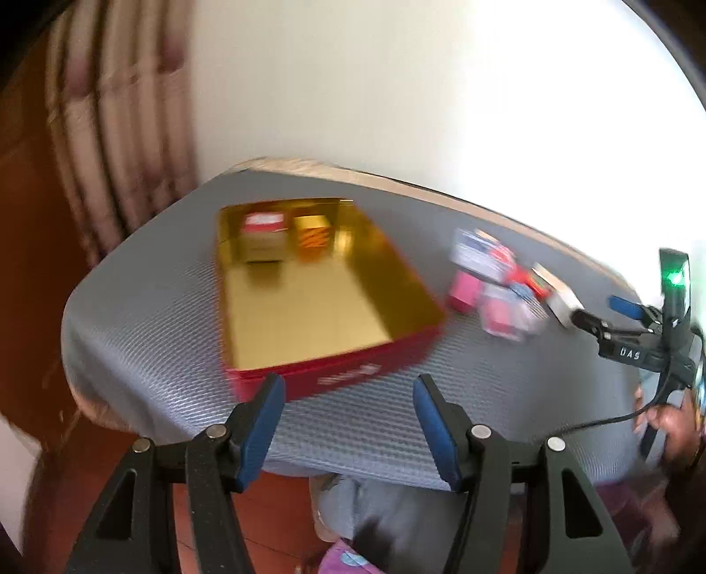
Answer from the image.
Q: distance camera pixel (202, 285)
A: It's 0.264 m away.
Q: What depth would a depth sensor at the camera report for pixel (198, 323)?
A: I'd say 0.231 m.
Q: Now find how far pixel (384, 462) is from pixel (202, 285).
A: About 0.248 m.
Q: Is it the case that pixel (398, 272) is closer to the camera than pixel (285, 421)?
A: No
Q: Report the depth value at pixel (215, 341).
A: The depth is 0.221 m.
